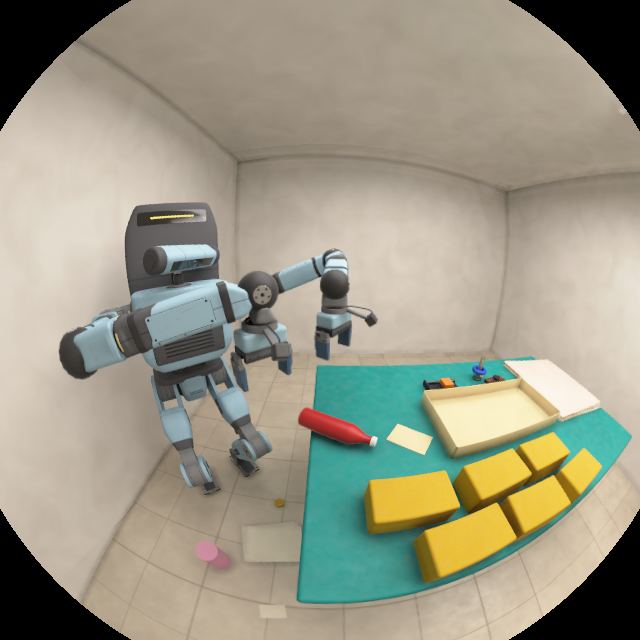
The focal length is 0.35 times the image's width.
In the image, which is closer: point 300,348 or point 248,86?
point 248,86

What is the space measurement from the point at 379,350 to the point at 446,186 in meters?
2.510

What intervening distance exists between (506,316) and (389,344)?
1983 mm

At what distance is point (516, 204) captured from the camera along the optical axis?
81.58 inches

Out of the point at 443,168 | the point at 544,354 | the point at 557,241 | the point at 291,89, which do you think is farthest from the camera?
the point at 443,168

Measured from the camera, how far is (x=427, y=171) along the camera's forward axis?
227.8 centimetres

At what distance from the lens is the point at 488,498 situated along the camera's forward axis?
32.0 cm

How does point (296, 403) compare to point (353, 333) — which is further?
point (353, 333)

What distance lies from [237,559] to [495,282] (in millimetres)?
4153

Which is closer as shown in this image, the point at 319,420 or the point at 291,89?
the point at 319,420

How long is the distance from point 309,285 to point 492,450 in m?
2.552

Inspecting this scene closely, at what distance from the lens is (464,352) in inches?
118.28

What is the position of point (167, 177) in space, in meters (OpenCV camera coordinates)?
(-1.142, -1.067, 1.161)

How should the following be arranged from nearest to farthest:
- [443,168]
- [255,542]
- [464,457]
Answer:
[464,457] < [255,542] < [443,168]

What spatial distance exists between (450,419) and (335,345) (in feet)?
7.610

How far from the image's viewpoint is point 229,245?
250.1 centimetres

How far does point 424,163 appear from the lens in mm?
2172

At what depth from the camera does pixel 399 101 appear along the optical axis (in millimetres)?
1053

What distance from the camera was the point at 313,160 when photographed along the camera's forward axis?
2315 millimetres

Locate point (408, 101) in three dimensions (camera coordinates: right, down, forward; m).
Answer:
(0.676, -1.670, 1.027)

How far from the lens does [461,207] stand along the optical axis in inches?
94.19

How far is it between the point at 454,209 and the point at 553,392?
8.579ft

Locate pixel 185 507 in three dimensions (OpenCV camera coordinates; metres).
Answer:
(-0.819, 1.141, 0.843)
